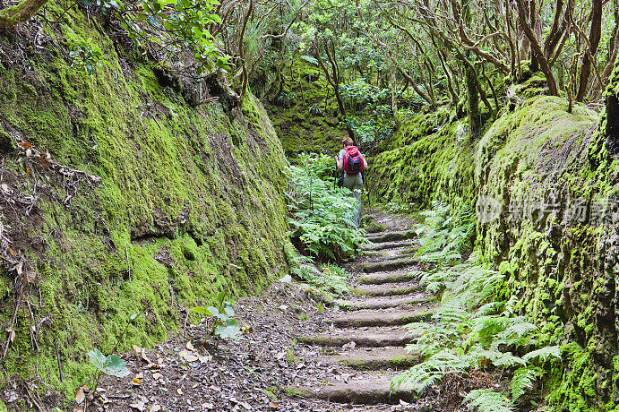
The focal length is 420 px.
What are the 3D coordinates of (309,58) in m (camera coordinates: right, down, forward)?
(0.01, -5.48, 15.72)

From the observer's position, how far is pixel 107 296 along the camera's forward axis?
3524 millimetres

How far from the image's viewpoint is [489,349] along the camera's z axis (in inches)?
144

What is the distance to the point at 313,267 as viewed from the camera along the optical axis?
7.31 m

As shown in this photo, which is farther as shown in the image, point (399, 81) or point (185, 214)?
point (399, 81)

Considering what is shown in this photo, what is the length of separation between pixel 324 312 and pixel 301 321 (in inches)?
25.2

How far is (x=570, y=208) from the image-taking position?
11.3ft

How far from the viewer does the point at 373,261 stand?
27.0 feet

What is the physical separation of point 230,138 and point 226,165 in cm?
86

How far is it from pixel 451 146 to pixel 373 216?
3.36 m

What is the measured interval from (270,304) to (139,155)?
8.33ft

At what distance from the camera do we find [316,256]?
7.86 metres

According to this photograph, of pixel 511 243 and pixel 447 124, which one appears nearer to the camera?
pixel 511 243

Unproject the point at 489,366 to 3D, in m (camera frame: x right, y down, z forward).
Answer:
(1.66, 1.48, 3.84)

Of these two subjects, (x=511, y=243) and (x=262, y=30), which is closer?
(x=511, y=243)

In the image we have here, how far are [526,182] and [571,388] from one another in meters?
2.15

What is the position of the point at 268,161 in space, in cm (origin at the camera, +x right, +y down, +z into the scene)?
(-83, -90, 856)

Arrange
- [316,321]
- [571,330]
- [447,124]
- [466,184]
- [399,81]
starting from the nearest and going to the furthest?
[571,330] < [316,321] < [466,184] < [447,124] < [399,81]

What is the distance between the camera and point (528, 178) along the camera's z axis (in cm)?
438

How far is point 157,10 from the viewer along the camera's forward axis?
4298mm

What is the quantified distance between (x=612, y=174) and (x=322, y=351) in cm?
360

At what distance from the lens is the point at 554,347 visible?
10.4 ft

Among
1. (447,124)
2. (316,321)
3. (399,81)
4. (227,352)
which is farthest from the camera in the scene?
(399,81)
